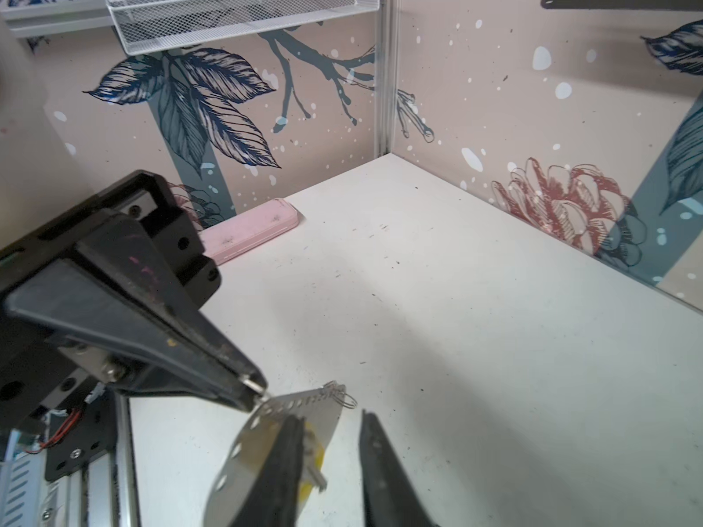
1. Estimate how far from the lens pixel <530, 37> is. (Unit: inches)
Roughly 19.9 inches from the viewpoint.
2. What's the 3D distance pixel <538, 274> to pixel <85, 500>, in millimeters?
They're about 664 millimeters apart.
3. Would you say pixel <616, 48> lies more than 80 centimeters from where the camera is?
no
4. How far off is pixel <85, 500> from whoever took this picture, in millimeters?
Roughly 307 millimeters from the viewpoint.
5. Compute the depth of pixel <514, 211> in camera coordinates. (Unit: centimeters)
Depth: 64.7 centimeters.
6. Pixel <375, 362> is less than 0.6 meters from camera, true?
yes
